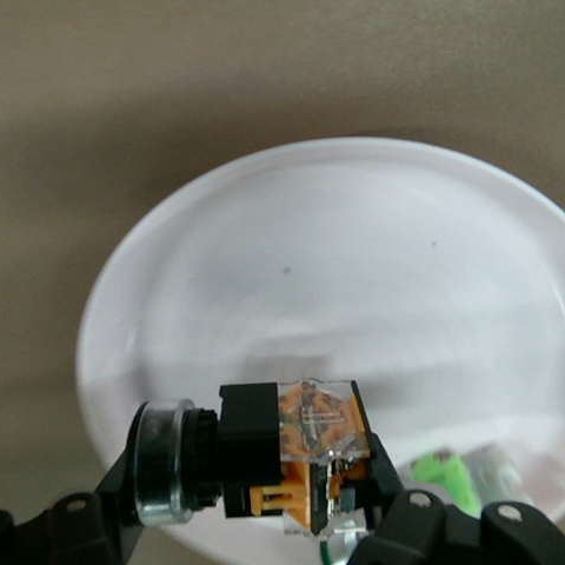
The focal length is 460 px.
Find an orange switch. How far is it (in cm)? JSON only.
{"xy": [285, 454], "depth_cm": 11.7}
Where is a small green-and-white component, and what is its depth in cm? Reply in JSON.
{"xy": [459, 476], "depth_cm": 17.3}
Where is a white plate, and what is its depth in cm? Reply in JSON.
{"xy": [377, 306], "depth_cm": 16.0}
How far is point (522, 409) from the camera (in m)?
0.17
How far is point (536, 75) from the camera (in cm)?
12.9
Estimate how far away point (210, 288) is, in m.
0.16
